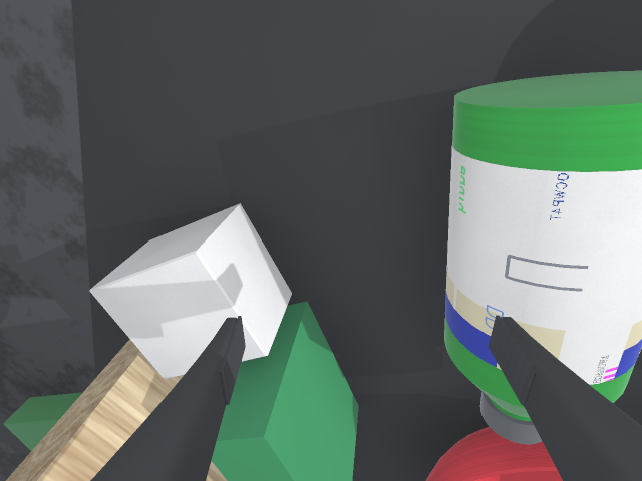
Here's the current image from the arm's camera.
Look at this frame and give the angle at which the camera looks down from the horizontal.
60°
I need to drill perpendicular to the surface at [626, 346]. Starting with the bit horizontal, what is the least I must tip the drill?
61°
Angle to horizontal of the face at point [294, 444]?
90°
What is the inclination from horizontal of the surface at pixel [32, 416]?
89°
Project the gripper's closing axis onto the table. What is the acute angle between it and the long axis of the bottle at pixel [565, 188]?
84°
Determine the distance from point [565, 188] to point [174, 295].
0.142 m
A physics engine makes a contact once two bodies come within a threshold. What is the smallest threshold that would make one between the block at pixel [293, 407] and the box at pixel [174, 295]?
0.006 m
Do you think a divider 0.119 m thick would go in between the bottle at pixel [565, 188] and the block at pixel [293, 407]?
No
